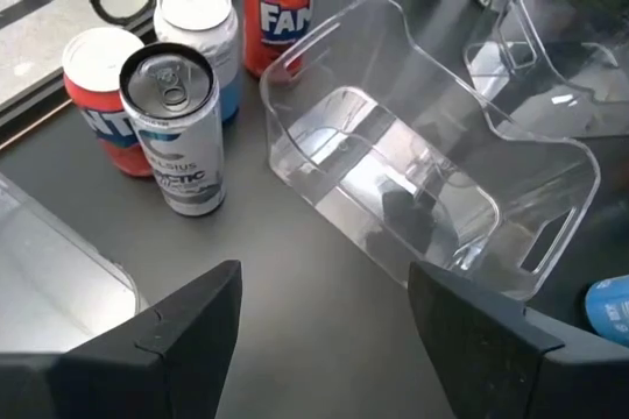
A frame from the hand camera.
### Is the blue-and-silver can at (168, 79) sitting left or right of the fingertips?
left

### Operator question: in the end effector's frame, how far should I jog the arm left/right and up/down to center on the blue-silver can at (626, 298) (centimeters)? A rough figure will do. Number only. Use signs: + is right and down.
[28, 13]

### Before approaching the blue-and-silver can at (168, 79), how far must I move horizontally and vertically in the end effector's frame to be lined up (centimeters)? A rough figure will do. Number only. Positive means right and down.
[-9, -5]

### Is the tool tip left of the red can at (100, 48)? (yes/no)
no

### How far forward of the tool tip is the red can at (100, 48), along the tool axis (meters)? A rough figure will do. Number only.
0.18

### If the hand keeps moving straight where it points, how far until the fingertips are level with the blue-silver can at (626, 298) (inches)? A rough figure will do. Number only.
8

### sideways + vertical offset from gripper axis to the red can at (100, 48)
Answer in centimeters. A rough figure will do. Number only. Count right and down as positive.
[-15, -7]

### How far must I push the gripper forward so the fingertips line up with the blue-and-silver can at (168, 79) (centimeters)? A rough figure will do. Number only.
14

